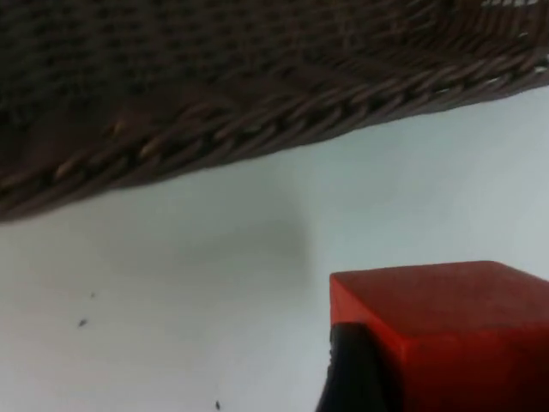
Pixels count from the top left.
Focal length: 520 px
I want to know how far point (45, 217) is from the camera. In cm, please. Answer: Depth: 20.8 centimeters.
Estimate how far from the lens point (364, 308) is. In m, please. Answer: Approximately 0.118 meters.
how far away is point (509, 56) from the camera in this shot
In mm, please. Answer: That's 198 millimeters.
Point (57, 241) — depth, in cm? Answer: About 20.9 centimeters.
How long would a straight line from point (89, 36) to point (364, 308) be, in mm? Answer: That's roughly 151 millimeters.
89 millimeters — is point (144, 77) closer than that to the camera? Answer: No
